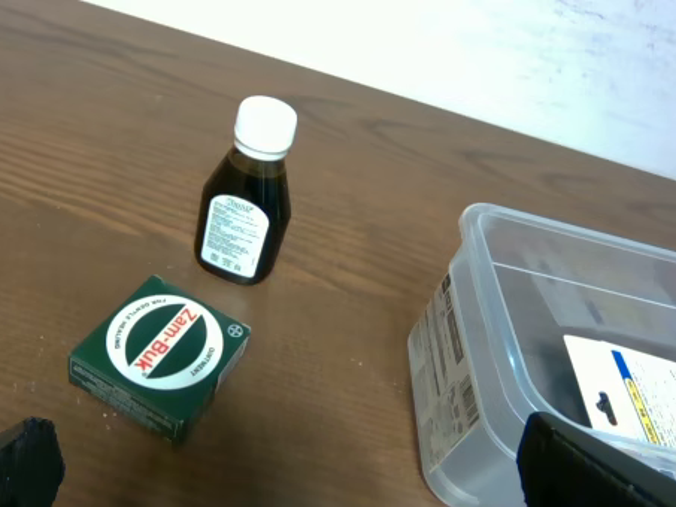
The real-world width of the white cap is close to 3cm.
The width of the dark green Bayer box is 6cm.
